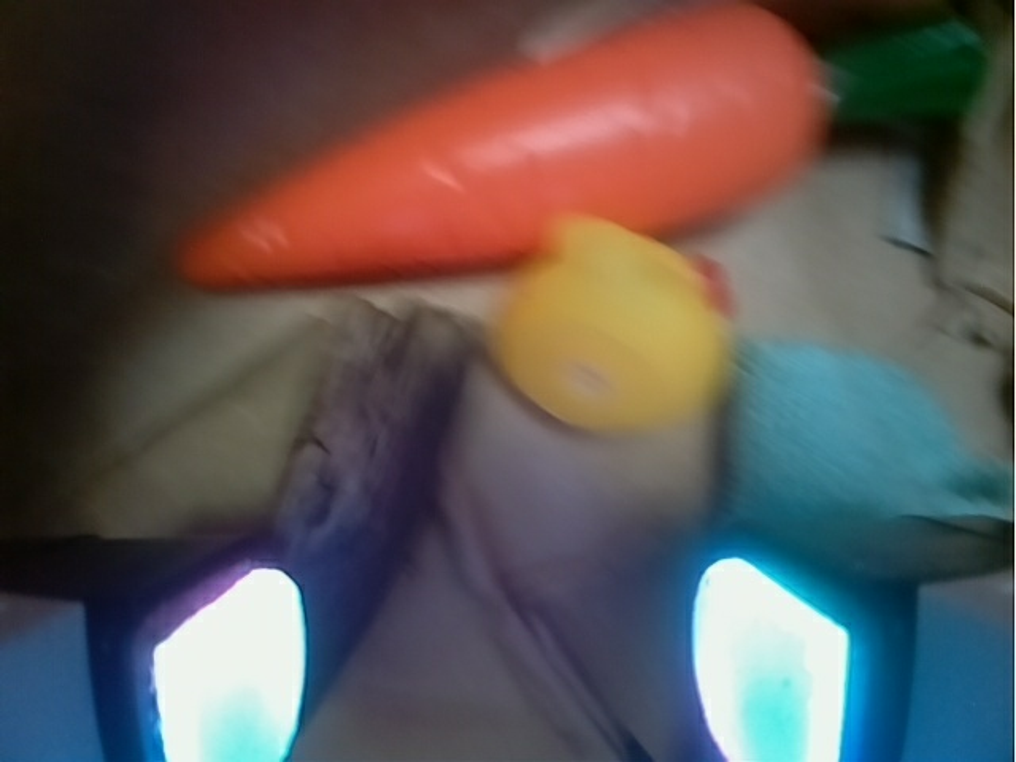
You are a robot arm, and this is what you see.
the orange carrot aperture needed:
2 cm
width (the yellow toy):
3 cm
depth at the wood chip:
8 cm
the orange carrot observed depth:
6 cm
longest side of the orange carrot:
9 cm
